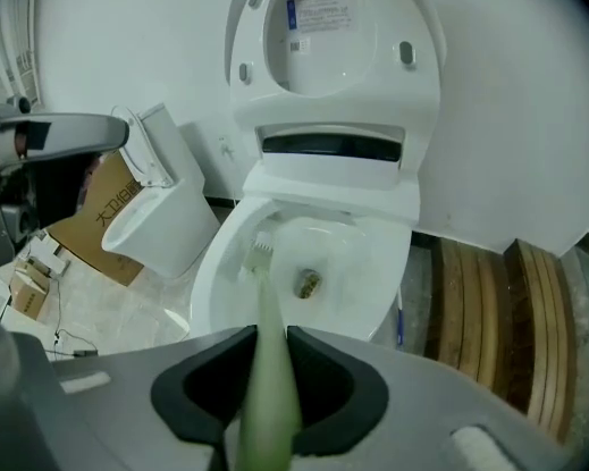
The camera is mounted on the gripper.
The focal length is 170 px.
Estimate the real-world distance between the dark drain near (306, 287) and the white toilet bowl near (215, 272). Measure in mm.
300
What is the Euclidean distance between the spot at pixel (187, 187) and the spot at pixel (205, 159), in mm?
203
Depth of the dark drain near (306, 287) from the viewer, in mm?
521
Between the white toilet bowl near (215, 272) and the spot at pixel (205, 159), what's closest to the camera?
white toilet bowl near (215, 272)
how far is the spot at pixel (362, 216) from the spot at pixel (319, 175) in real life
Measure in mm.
127
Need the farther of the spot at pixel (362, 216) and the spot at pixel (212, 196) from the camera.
spot at pixel (212, 196)
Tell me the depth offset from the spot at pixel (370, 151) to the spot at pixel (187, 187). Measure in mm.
409
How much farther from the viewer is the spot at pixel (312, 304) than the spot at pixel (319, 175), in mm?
98
